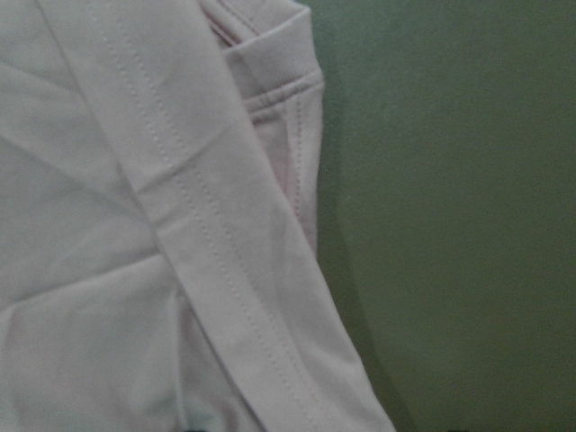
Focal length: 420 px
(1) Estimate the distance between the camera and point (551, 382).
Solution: The depth is 5.7 inches.
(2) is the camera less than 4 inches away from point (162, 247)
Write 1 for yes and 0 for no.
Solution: 0
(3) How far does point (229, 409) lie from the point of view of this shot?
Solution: The camera is 5.3 inches from point (229, 409).
